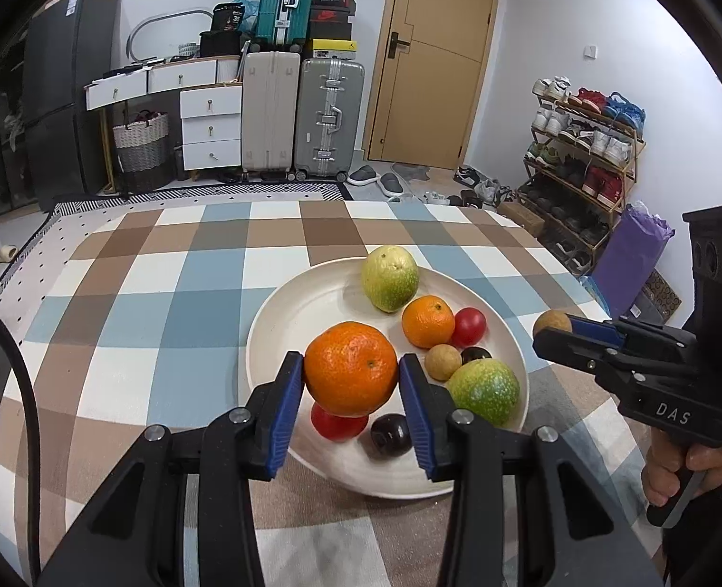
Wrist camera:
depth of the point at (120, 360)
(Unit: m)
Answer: 0.162 m
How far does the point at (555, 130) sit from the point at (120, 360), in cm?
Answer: 178.7 cm
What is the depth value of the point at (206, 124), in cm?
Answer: 121.5 cm
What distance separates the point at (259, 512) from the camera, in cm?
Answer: 11.8 cm
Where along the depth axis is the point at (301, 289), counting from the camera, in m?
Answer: 0.227 m
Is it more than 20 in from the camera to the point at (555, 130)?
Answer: yep
